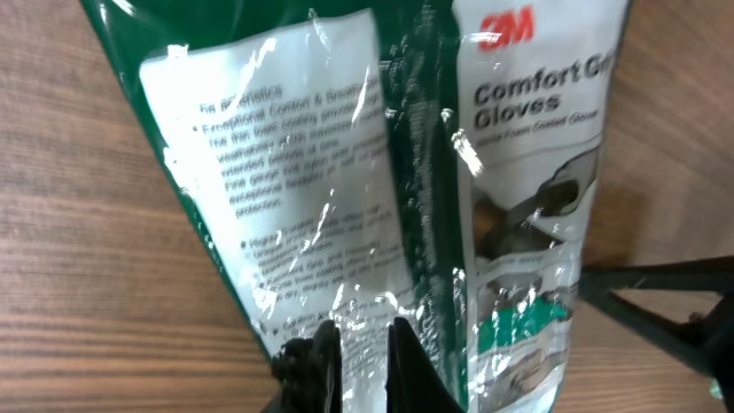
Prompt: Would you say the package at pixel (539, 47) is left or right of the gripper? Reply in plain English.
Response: Relative to the end effector, the package at pixel (539, 47) falls on the right.

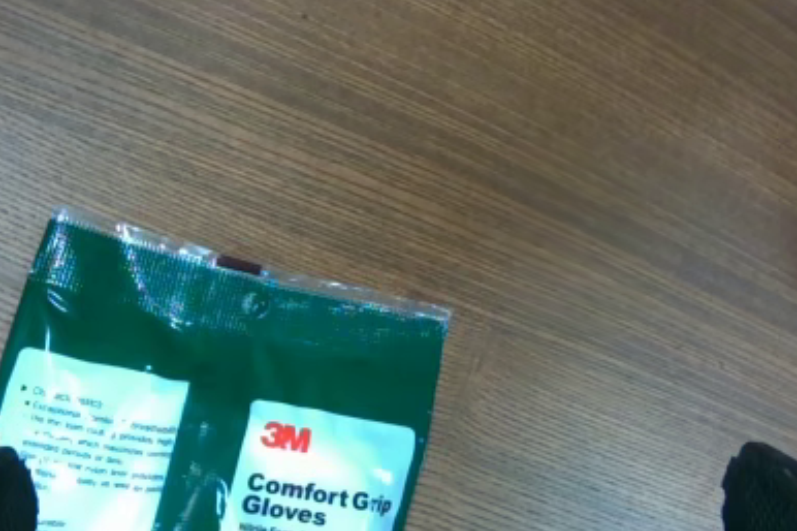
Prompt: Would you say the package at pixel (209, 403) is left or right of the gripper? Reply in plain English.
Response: Relative to the end effector, the package at pixel (209, 403) falls on the left.

